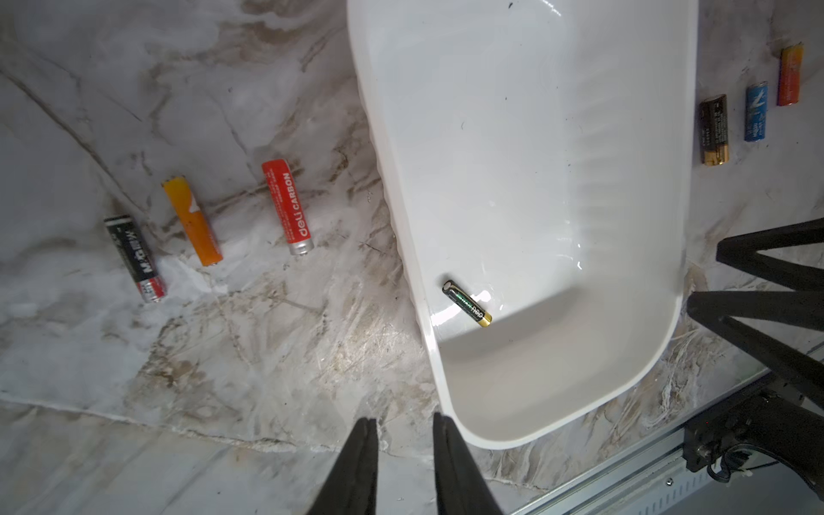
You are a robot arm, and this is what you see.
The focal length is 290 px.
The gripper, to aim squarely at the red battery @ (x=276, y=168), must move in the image up.
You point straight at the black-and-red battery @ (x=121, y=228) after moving fourteen centimetres to the left and four centimetres up.
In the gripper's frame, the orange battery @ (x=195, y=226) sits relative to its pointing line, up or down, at four centimetres up.
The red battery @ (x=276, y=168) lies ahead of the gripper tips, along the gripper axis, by nine centimetres.
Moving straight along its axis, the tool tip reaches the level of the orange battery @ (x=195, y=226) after eight centimetres.
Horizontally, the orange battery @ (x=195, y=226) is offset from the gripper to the left.
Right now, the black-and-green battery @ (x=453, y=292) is eleven centimetres from the gripper tips.
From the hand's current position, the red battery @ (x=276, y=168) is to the left.
